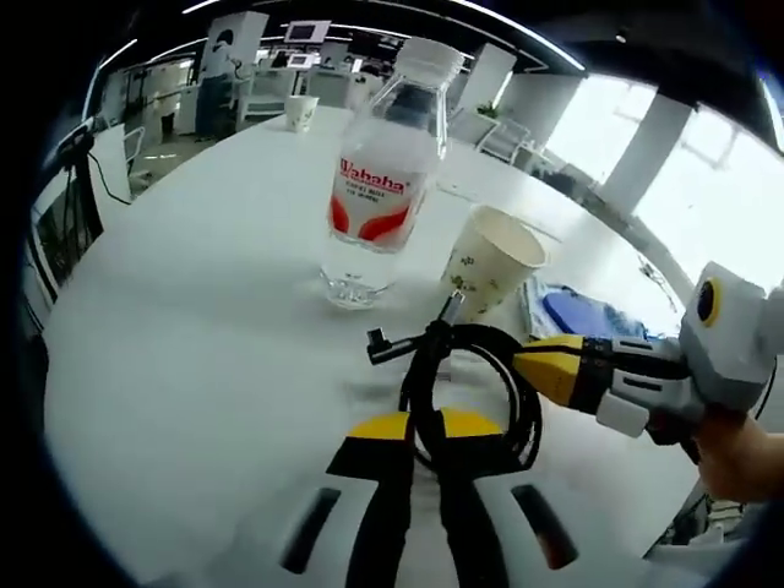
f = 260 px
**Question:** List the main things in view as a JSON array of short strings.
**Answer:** ["water bottle", "paper cups", "coiled black cable", "blue item", "white table", "yellow, black and grey grippers", "person in the background", "windows"]

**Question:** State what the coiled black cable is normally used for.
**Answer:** Connecting devices for charging or data

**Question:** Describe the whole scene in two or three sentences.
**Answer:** A white table in a bright office holds a clear Wahaha water bottle, paper cups and a blue item. A coiled black cable is at the gripper jaws in the foreground, and another yellow, black and grey gripper reaches in from the right. Desks, large windows and a person can be seen in the background.

**Question:** How wide is the paper cup at (489, 261) from the gripper's point of view, in mm?
**Answer:** Approximately 57 mm.

**Question:** Along the viewing direction, how far away is the paper cup at (489, 261), in mm?
**Answer:** Roughly 169 mm.

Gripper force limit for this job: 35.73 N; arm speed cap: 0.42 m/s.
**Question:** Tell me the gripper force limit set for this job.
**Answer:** The gripper force limit is 35.73 N.

